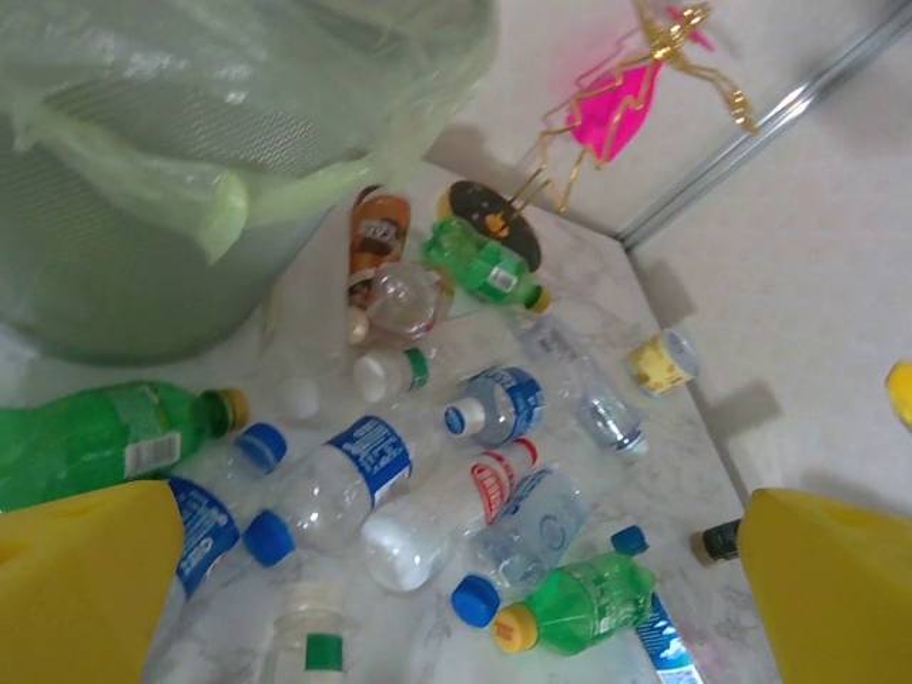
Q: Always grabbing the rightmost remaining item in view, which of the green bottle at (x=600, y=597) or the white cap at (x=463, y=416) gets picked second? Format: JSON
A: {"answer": "the white cap"}
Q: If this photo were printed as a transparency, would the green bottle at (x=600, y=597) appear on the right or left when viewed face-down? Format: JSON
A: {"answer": "left"}
